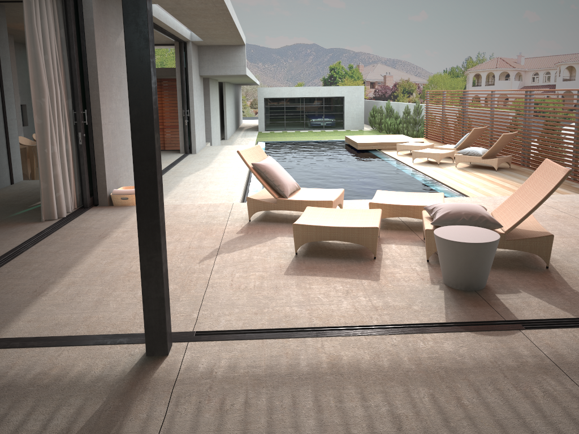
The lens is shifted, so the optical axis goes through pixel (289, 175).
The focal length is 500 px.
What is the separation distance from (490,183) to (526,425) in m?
7.86

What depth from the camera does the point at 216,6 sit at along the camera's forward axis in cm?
872

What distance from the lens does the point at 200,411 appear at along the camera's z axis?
232 centimetres

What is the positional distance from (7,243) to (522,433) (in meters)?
4.80

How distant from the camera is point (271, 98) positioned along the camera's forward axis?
31791 mm

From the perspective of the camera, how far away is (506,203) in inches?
184

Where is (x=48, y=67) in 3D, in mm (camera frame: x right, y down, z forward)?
(-2832, -1264, 5868)

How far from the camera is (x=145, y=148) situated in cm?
262

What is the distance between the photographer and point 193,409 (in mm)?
2329

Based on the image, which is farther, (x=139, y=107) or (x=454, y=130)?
(x=454, y=130)

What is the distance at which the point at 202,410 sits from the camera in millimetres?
2321

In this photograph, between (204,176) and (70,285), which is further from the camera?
(204,176)

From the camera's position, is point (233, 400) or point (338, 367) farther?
point (338, 367)

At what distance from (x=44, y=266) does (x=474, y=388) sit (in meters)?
3.62

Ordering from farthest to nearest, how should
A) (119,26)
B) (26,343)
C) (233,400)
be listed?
(119,26) → (26,343) → (233,400)

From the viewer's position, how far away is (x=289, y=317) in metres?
3.30

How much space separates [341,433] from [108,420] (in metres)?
1.05

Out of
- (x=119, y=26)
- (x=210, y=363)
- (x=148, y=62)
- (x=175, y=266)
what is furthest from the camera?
(x=119, y=26)

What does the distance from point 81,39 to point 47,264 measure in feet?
10.6

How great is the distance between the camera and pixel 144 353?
284cm

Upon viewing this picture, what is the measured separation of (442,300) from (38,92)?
486cm

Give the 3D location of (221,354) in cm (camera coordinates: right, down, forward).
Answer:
(-38, 101, 282)

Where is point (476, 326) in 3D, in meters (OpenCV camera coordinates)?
(1.16, 0.94, 3.09)
